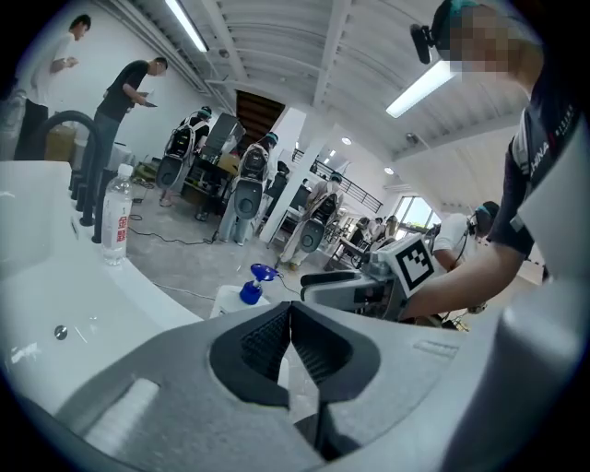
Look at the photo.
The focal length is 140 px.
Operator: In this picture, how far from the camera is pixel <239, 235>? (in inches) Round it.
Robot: ~75 inches
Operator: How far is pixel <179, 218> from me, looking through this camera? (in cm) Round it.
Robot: ~162 centimeters
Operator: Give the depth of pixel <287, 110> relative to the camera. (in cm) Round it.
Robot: ~232 centimeters
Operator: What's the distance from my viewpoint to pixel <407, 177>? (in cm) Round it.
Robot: ~240 centimeters
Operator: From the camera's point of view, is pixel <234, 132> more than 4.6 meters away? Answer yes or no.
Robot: no
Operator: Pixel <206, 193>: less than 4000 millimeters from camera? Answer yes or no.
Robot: yes
